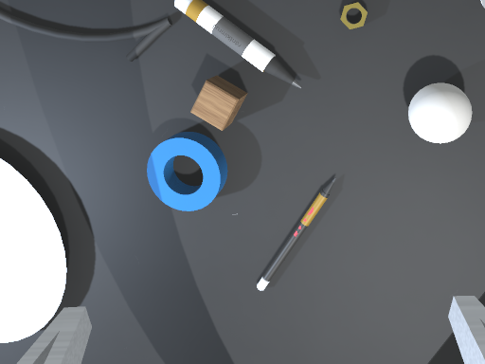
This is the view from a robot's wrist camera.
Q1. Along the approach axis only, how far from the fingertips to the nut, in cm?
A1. 25.2 cm.

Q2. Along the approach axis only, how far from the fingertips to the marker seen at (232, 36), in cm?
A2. 25.7 cm.

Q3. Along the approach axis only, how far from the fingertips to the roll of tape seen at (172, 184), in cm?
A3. 23.9 cm.

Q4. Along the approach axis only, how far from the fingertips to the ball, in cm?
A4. 19.3 cm.

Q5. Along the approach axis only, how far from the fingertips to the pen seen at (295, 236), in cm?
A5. 21.3 cm.

